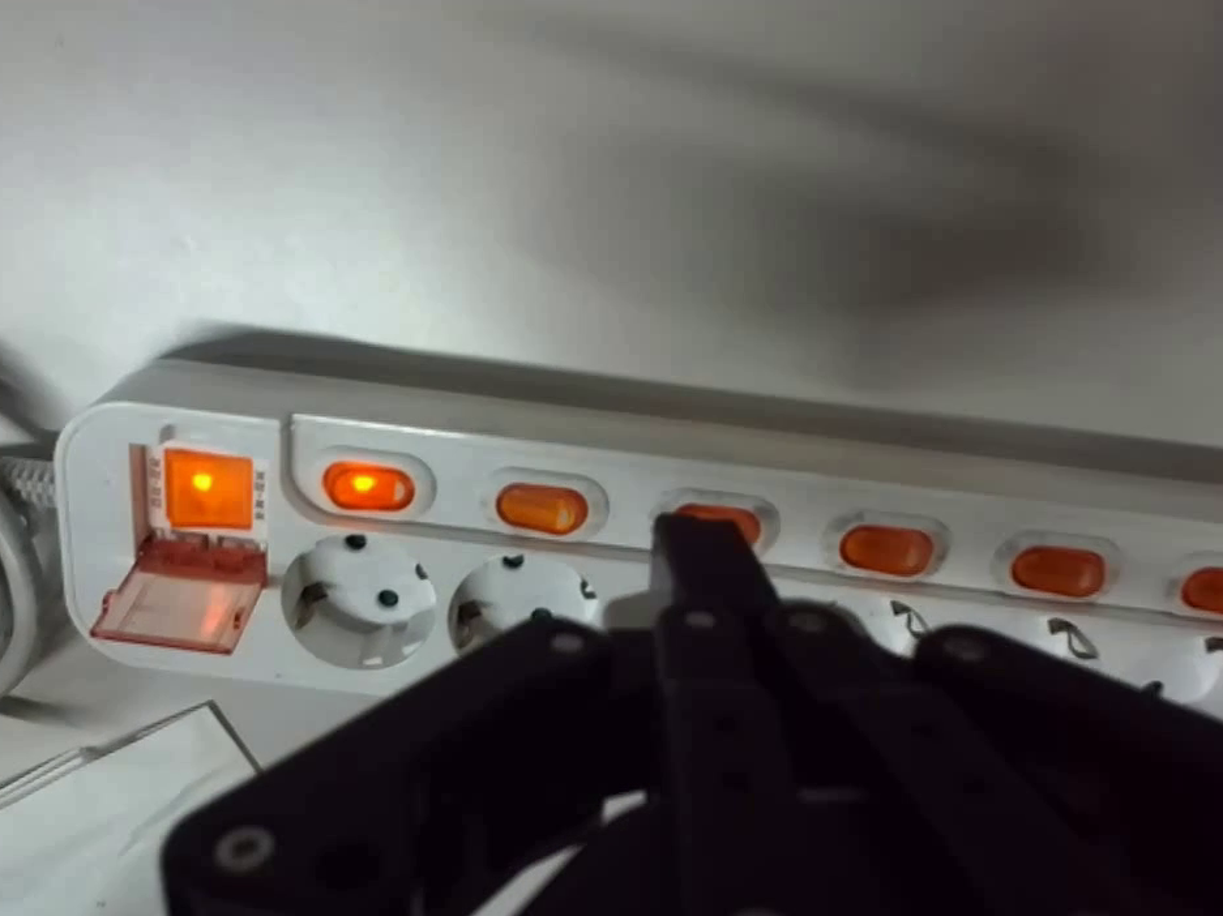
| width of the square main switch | 2.2 cm |
